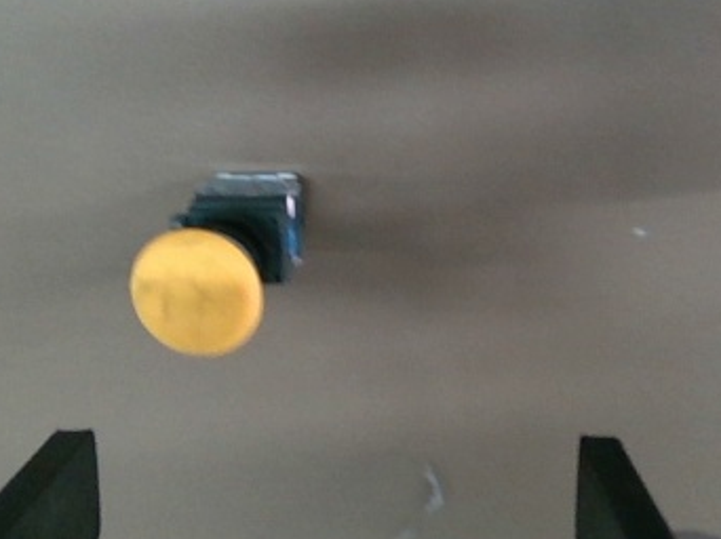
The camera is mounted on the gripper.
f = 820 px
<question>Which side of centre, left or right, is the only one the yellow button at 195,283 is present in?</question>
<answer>Left</answer>
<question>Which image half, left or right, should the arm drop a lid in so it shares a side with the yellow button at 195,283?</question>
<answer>Left</answer>
